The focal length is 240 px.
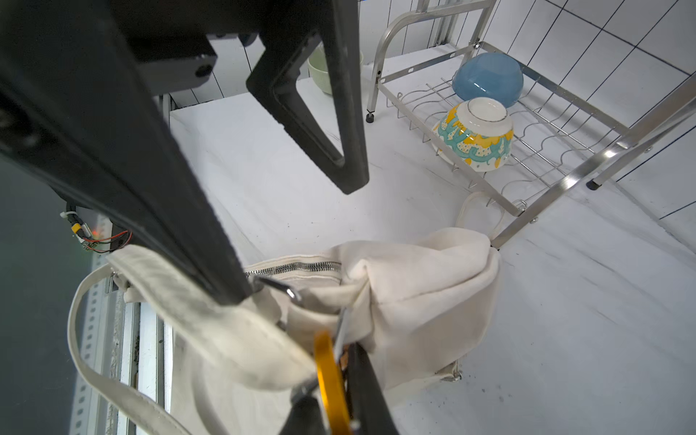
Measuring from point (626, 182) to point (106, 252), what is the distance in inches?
33.03

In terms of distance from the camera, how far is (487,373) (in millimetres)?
275

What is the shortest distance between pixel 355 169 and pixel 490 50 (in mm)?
529

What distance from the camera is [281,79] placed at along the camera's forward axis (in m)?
0.109

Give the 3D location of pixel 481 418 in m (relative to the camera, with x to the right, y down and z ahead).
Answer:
(0.151, 0.198, 0.256)

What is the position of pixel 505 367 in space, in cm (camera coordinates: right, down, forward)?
(19.2, 16.0, 27.8)

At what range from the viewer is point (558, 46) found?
44.7cm

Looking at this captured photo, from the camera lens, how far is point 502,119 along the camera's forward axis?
0.325 metres

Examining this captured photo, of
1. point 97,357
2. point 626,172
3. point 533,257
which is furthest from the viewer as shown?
point 626,172

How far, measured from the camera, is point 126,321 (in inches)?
12.32

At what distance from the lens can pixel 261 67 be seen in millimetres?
109

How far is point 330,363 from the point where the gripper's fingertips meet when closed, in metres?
0.023

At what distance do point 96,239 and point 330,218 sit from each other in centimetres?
35.5

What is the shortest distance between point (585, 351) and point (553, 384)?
5.9cm

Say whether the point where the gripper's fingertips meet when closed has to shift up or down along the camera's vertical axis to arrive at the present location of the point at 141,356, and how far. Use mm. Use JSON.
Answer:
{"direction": "down", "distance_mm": 106}

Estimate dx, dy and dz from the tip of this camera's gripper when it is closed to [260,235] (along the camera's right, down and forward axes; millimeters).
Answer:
(-118, -25, 273)

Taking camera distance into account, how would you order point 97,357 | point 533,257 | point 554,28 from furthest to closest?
1. point 554,28
2. point 533,257
3. point 97,357

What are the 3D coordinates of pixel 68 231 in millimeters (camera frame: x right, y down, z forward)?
(-418, 19, 376)

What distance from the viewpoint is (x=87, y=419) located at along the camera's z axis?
263mm

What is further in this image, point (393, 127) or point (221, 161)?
point (393, 127)

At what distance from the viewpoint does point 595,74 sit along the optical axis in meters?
0.412

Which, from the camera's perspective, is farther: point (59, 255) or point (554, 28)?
point (554, 28)

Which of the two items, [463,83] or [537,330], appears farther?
[463,83]

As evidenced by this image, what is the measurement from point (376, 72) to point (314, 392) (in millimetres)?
446

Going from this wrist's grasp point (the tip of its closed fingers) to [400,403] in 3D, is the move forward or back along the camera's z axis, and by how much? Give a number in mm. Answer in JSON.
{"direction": "forward", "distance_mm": 169}

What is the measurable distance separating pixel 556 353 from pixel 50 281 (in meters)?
0.661

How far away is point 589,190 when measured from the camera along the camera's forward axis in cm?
39.5
